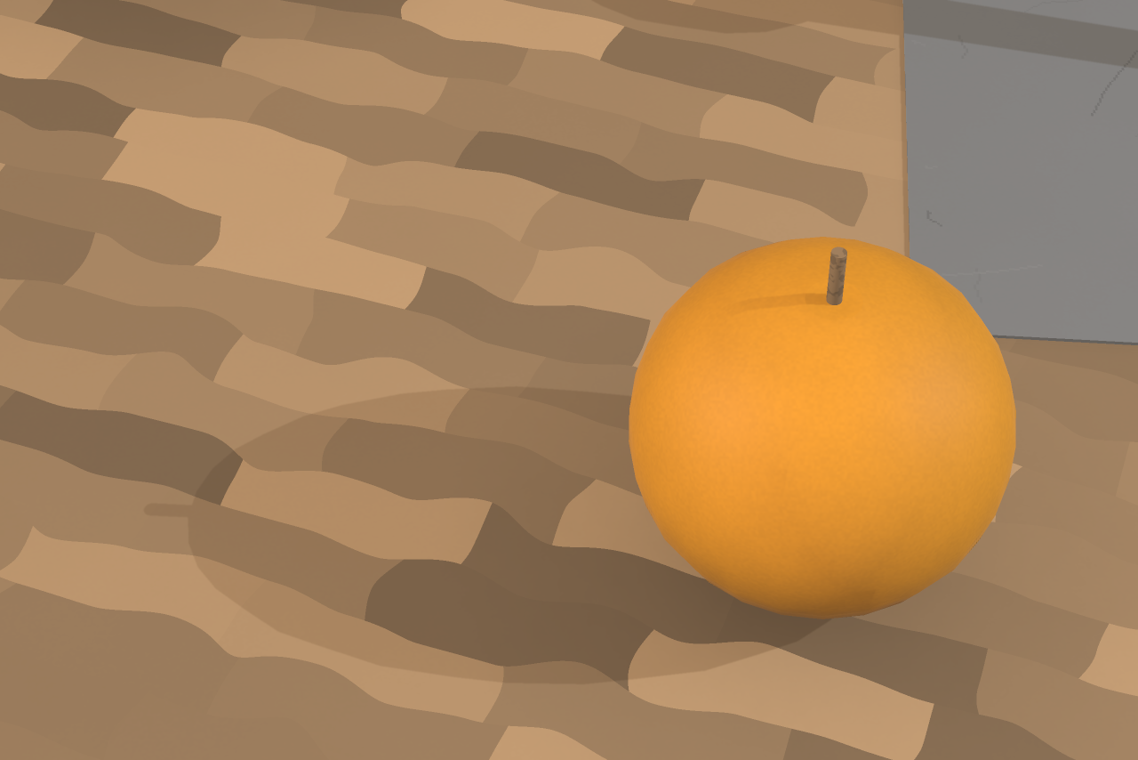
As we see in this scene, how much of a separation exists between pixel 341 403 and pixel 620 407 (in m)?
0.051

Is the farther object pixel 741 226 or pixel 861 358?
pixel 741 226

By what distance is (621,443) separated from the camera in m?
0.430

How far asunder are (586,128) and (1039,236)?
9.5 centimetres

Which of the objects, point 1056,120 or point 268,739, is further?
point 1056,120

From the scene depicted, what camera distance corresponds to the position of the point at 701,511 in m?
0.373

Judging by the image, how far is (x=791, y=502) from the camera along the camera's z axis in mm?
364

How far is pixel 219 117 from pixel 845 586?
18.9 cm

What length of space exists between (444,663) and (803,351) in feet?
0.271

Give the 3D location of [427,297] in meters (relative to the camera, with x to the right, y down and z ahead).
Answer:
(-0.027, -0.016, 0.457)

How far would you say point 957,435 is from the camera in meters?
0.367

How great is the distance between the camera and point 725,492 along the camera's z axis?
368 millimetres

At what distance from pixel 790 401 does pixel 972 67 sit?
164mm

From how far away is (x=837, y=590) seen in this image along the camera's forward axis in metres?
0.374

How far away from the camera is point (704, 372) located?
371mm

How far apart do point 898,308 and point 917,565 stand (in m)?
0.041

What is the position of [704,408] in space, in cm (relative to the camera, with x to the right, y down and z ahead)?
(2.1, 0.4, 36.9)

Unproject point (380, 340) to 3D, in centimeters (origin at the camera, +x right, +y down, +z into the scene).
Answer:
(-3.6, -0.7, 44.9)

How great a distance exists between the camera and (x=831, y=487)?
36.3 cm

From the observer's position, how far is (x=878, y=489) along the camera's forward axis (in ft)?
1.192

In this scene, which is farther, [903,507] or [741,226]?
[741,226]
